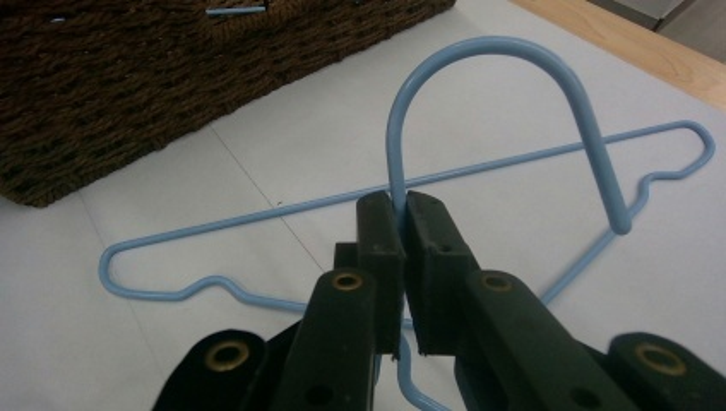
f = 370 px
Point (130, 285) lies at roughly 201mm from the camera.
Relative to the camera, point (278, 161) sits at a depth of 247mm.
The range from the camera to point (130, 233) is 218mm.
